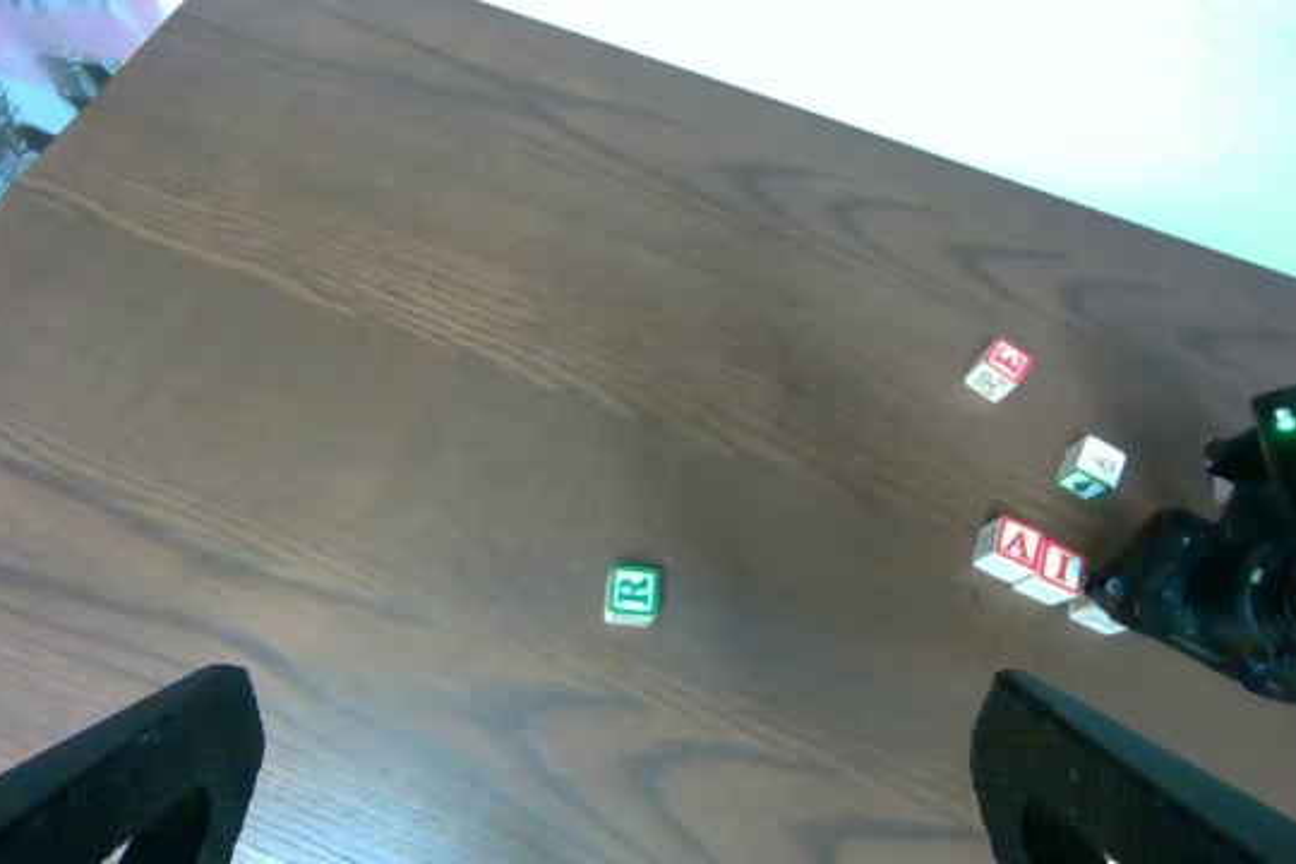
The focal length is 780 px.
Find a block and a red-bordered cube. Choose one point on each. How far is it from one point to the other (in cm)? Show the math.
Block: at (634, 591), depth ≈ 47.4 cm
Red-bordered cube: at (1054, 584), depth ≈ 50.2 cm
Offset in the image plane ≈ 27.3 cm
Depth offset = 50.2 - 47.4 = 2.8 cm
Distance = √(offset in the image plane² + depth offset²) = √(27.3² + 2.8²) = 27.4 cm
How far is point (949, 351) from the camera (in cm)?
60.4
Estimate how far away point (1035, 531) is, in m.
0.547
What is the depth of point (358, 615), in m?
0.483
